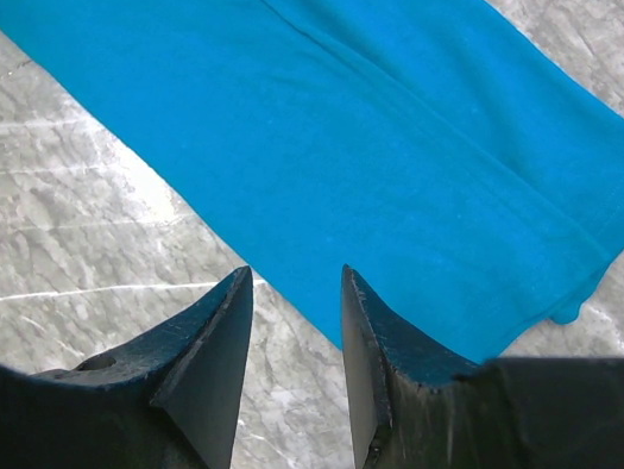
How far must the jaws travel forward to reach the level of the teal cloth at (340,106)?
A. 2 in
B. 10 in
C. 3 in
D. 6 in
D.
Is the gripper's aim off the teal cloth by no more than 0.86 in?
A. Yes
B. No
B.
